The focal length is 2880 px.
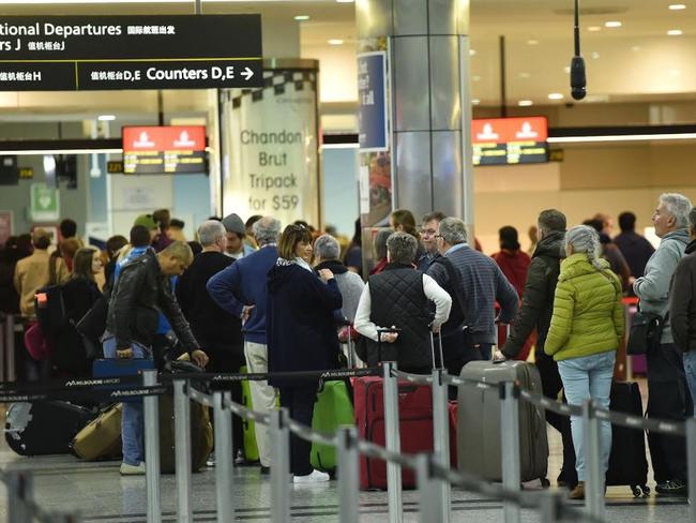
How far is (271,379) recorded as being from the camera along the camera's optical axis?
51.4 ft

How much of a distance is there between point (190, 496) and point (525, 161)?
20.8 m

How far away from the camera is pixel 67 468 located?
19.1 metres

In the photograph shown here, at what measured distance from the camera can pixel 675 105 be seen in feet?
111

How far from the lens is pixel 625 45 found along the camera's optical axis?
32810mm

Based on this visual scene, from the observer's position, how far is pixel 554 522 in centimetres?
701

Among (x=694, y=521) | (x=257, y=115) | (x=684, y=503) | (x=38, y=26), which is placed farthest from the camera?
(x=257, y=115)

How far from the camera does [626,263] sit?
2883 centimetres

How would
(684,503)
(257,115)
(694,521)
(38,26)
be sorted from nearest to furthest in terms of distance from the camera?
(694,521), (684,503), (38,26), (257,115)

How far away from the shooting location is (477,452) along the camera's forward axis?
15.9m

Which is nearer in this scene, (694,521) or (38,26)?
(694,521)

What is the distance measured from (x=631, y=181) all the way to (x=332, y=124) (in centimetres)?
432

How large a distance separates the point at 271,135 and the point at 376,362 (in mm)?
12683

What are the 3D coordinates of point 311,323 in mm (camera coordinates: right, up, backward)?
(-212, -354, -16539)

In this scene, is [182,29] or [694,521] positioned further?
[182,29]

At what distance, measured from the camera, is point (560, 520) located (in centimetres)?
695

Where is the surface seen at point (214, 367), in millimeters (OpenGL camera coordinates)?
(-870, -689, -18785)

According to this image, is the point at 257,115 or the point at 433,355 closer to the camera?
the point at 433,355

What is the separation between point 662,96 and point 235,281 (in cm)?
1652

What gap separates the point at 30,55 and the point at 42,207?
33.8m

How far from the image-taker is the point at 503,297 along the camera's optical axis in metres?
17.6

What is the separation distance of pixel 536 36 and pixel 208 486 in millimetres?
16104

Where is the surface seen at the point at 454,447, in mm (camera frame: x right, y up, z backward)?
(623, -1087, -16833)
